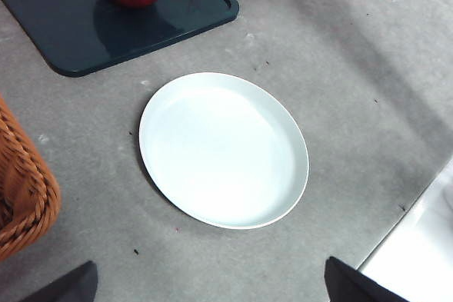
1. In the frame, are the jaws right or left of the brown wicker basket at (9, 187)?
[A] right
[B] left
[A]
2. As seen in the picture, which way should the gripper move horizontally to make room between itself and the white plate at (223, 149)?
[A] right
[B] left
[B]
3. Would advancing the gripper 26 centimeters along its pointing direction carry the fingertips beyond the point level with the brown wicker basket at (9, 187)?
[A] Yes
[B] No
[A]
